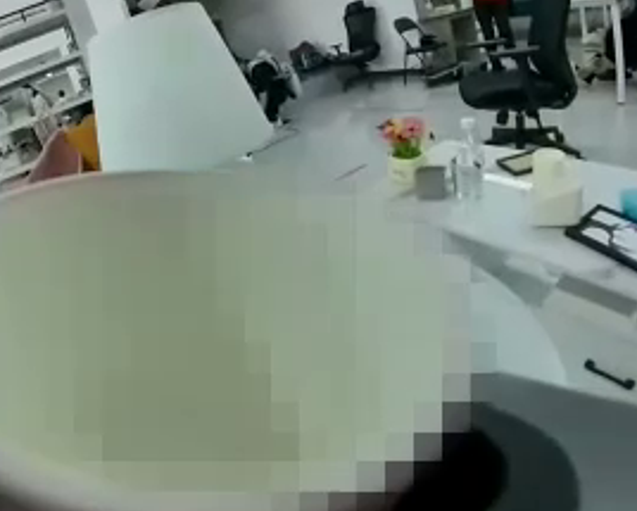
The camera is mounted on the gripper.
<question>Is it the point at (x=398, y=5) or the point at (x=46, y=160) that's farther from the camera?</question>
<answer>The point at (x=398, y=5).</answer>
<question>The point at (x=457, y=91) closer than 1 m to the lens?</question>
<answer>No.</answer>
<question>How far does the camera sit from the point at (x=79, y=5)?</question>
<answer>Approximately 2.30 m.</answer>
